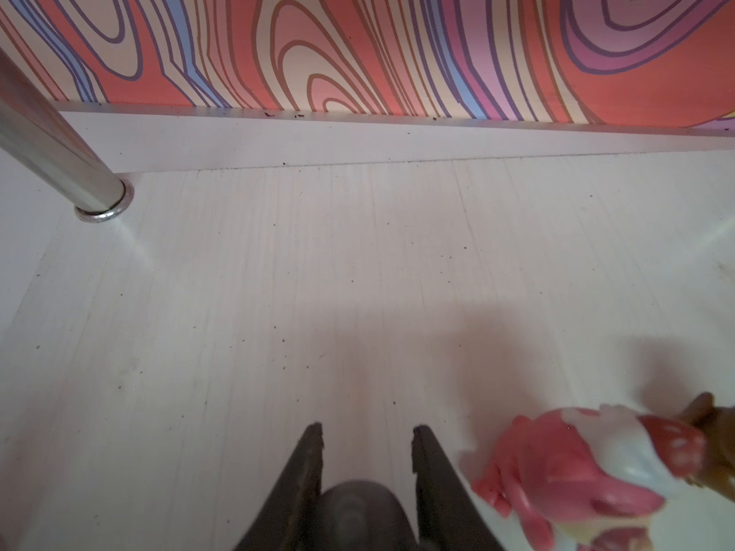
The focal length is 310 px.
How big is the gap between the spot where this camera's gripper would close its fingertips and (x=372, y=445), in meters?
0.04

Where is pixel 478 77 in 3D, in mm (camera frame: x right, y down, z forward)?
(117, -195, 322)

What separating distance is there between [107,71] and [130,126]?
0.07 metres

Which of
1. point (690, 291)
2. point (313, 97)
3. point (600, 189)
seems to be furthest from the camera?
point (313, 97)

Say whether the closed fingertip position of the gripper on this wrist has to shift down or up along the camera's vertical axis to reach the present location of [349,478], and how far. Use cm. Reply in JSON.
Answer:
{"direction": "down", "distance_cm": 2.6}

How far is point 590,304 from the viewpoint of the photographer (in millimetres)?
162

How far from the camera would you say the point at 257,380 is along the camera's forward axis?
138mm

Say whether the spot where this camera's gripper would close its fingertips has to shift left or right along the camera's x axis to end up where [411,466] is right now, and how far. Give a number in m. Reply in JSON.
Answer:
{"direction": "right", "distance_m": 0.018}

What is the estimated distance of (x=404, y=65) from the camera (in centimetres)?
31.2

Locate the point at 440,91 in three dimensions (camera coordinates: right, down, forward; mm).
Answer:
(79, -188, 334)

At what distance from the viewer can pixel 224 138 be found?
300 millimetres

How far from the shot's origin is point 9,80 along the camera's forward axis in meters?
0.12

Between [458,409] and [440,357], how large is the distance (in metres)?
0.02

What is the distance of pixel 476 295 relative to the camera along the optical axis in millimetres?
161

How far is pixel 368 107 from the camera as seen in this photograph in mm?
347

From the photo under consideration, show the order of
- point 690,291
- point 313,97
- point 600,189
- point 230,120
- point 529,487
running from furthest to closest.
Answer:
1. point 313,97
2. point 230,120
3. point 600,189
4. point 690,291
5. point 529,487

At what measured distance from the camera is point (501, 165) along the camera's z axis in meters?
0.20

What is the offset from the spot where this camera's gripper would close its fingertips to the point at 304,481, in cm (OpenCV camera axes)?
(-1.5, -0.3, -2.3)

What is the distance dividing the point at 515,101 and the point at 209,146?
0.33 m

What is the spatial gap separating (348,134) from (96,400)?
0.27 m

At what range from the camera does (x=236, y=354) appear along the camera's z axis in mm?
142

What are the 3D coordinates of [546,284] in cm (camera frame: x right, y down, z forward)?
(9.6, 0.5, 16.6)

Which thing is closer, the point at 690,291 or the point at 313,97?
the point at 690,291

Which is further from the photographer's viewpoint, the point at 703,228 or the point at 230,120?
the point at 230,120

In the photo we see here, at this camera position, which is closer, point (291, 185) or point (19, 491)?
point (19, 491)

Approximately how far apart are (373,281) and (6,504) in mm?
164

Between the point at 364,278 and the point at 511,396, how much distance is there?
0.09 metres
